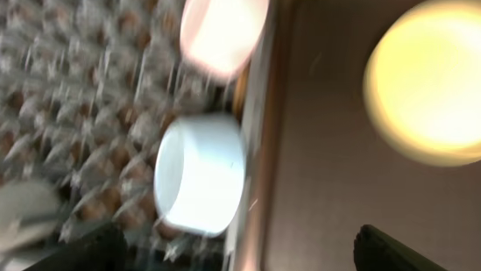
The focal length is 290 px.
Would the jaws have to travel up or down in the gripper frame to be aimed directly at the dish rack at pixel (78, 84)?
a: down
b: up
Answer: a
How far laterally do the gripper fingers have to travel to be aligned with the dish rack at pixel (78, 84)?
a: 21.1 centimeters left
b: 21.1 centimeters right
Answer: a
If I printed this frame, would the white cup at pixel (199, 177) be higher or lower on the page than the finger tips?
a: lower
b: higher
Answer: b
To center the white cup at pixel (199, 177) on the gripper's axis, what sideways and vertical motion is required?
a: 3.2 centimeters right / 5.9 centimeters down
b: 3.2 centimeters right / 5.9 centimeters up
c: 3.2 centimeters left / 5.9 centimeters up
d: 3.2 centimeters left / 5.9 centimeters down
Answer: d
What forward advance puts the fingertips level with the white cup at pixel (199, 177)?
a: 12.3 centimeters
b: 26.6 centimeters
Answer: a
